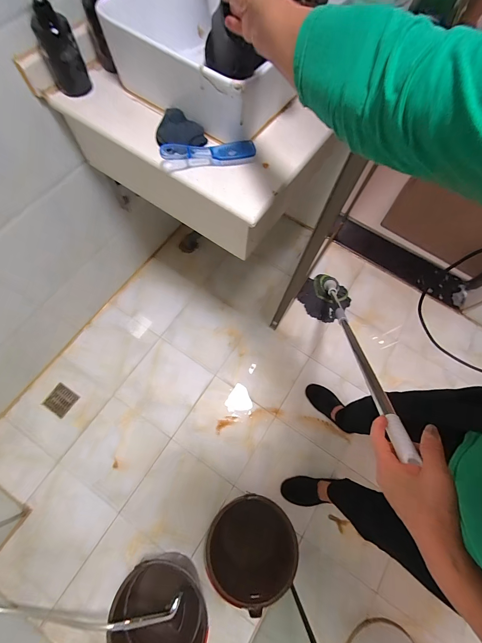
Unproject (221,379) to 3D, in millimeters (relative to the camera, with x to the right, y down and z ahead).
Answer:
(-82, 247, 1179)

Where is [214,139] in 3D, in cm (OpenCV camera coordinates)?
(-5.7, -38.9, 59.5)

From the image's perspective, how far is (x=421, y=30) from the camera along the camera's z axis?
0.235 meters

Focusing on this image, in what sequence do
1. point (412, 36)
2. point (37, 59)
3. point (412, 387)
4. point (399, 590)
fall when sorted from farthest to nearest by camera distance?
point (412, 387), point (399, 590), point (37, 59), point (412, 36)

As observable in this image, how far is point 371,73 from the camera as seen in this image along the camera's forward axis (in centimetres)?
25.8

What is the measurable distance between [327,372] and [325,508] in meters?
0.501

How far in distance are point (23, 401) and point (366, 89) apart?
1408 millimetres

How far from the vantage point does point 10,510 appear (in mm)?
953

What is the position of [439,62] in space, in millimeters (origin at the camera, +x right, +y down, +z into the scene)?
(148, -193, 207)

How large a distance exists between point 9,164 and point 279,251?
3.378ft

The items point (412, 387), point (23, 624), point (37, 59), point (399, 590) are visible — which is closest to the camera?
point (37, 59)

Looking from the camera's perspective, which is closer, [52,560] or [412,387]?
[52,560]

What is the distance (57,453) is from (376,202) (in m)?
1.782

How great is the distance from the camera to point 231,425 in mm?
1120

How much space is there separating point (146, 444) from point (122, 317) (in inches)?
21.35

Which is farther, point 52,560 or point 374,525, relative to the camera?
point 52,560

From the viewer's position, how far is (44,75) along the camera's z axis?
583 millimetres

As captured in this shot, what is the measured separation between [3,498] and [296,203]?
1705 millimetres

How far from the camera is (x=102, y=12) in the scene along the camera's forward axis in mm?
504

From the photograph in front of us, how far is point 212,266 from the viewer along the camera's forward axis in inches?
48.92

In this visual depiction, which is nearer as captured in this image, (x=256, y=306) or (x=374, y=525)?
(x=374, y=525)

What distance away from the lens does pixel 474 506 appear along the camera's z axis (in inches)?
14.00

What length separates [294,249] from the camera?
4.613 feet
